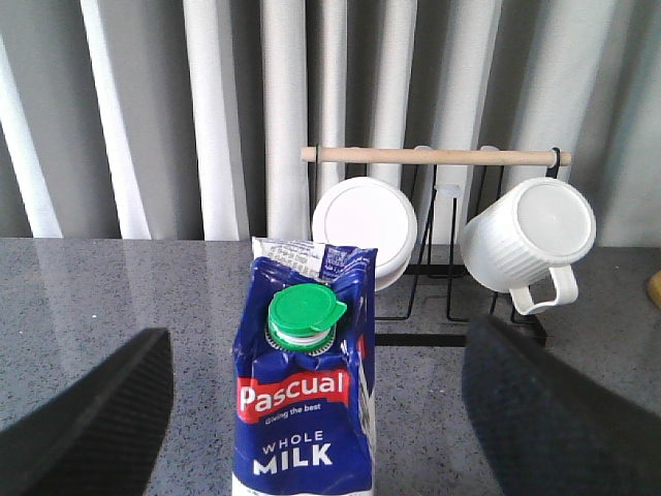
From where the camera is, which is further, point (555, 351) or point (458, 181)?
point (458, 181)

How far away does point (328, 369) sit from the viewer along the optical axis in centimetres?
21.6

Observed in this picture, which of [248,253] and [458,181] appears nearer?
[458,181]

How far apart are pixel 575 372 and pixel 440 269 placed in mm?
514

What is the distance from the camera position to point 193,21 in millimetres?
525

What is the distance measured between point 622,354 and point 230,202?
0.45 meters

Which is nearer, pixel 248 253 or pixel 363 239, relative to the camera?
pixel 363 239

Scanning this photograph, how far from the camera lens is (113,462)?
79mm

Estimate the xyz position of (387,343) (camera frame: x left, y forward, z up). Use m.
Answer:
(-0.054, 0.486, -0.113)

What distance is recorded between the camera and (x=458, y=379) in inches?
17.66

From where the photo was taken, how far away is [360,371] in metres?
0.22

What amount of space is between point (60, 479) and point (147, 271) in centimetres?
55.8

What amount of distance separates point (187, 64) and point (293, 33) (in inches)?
5.66

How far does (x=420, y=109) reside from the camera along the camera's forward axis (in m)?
0.60

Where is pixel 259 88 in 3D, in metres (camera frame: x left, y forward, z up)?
(0.083, 0.592, 0.160)

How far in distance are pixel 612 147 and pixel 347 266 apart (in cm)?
51.8

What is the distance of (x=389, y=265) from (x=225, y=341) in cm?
19.0

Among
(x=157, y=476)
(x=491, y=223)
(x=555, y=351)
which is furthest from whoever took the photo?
(x=555, y=351)

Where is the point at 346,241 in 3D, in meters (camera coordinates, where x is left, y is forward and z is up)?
(-0.012, 0.404, -0.013)

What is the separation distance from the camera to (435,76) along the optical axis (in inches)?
22.46

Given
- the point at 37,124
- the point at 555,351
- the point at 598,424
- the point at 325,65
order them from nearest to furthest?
the point at 598,424 → the point at 555,351 → the point at 325,65 → the point at 37,124

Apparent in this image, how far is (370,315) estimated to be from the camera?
239 mm

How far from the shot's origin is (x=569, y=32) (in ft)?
1.72
